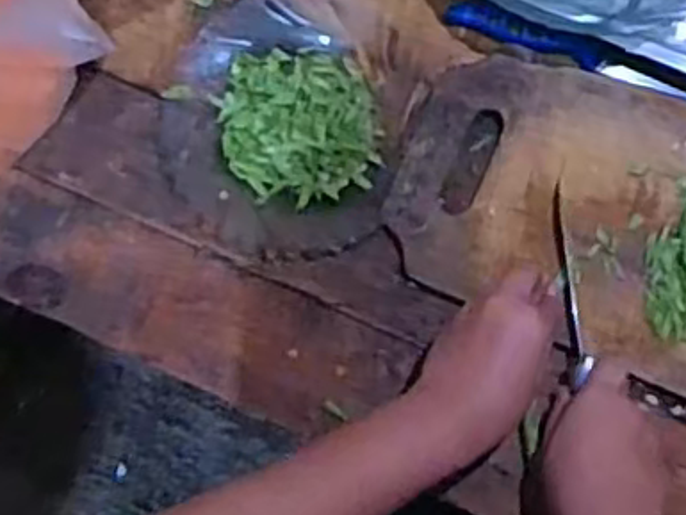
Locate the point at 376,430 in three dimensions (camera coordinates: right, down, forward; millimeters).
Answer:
(20, 95, 559)

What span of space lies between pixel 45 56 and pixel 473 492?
403 millimetres

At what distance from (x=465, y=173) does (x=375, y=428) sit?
20.4cm

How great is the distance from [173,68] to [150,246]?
13.1cm

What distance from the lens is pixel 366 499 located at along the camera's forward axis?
543 millimetres

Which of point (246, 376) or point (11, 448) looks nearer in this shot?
point (246, 376)

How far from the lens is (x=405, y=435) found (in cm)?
55.8

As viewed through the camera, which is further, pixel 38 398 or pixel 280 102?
pixel 38 398

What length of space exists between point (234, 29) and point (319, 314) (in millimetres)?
208

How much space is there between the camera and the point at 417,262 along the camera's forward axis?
68.1cm

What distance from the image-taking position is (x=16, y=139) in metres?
0.705

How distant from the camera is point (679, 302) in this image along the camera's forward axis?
64.2cm

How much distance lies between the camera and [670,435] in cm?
64.6

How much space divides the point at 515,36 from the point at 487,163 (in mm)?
101

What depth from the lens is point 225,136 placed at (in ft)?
2.330

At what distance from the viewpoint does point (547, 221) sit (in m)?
0.672

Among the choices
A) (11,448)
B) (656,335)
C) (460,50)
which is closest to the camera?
(656,335)

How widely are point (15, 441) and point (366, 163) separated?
972mm

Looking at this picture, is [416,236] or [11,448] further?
[11,448]

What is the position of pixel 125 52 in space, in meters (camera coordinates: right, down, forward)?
(-0.155, -0.149, 0.744)

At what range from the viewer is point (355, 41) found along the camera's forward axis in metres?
0.718

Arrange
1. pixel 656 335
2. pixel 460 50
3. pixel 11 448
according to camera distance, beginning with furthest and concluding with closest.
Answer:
1. pixel 11 448
2. pixel 460 50
3. pixel 656 335

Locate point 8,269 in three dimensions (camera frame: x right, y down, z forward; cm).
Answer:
(-22.9, 0.8, 72.8)
